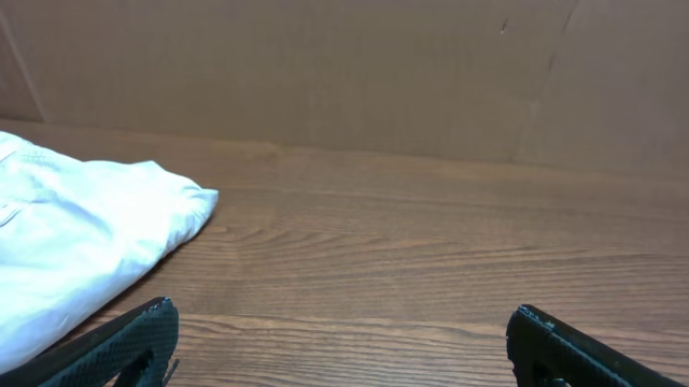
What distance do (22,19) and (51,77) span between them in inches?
3.09

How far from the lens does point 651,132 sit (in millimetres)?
633

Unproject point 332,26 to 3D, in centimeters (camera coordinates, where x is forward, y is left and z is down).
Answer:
(50.7, 2.0, -24.5)

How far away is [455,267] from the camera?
0.38 metres

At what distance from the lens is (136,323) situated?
0.08m

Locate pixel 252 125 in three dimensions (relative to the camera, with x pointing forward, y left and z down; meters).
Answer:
(0.582, 0.155, -0.115)

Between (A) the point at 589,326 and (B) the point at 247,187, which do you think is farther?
(B) the point at 247,187

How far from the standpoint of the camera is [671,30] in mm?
540

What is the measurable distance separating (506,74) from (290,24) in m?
0.35

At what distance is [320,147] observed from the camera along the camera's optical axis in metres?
0.61

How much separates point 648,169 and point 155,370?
0.88m

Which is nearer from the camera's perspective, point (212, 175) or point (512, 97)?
point (212, 175)

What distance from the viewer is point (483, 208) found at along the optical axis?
1.623 ft

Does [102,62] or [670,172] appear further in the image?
[670,172]

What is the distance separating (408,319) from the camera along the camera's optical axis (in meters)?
0.31

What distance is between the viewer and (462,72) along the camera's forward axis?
1.818ft

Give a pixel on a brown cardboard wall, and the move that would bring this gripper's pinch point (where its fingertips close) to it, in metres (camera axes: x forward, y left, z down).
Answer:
(355, 75), offset (0.452, -0.017, -0.220)

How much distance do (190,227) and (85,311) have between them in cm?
11.6
